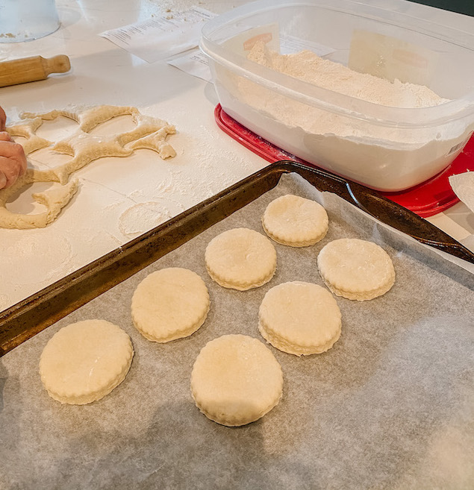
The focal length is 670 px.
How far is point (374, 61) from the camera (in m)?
0.815
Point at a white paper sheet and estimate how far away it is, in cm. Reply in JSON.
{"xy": [160, 35], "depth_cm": 108.7}
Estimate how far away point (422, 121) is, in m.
0.645
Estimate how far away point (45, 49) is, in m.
1.038
